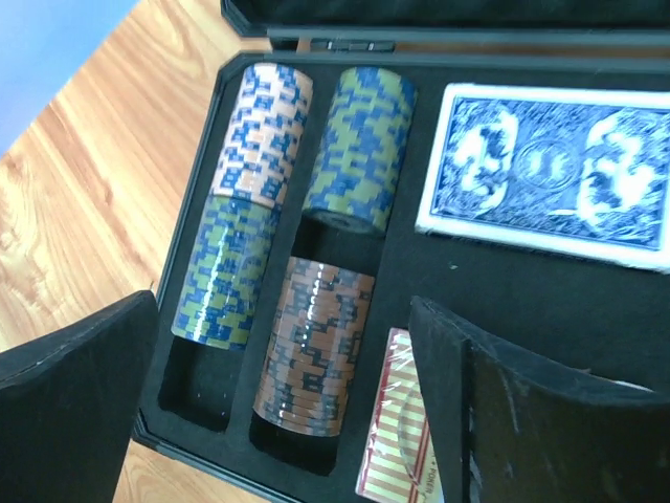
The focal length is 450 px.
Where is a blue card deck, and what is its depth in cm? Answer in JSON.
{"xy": [561, 165], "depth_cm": 17.2}
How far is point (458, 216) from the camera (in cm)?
18.1
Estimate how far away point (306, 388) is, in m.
0.179
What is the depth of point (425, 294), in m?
0.185
